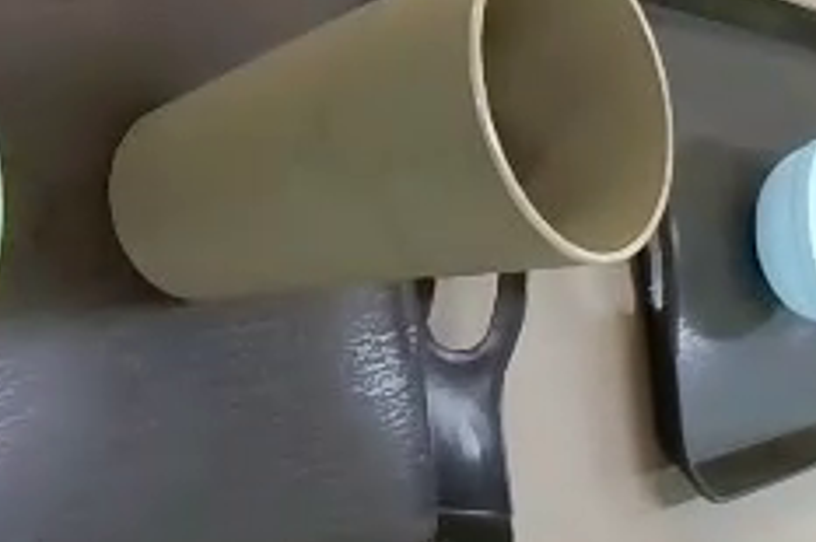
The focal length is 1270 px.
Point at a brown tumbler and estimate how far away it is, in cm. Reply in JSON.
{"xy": [471, 127], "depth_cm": 28.3}
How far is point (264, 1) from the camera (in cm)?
45.5
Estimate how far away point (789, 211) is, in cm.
69.5
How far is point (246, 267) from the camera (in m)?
0.364
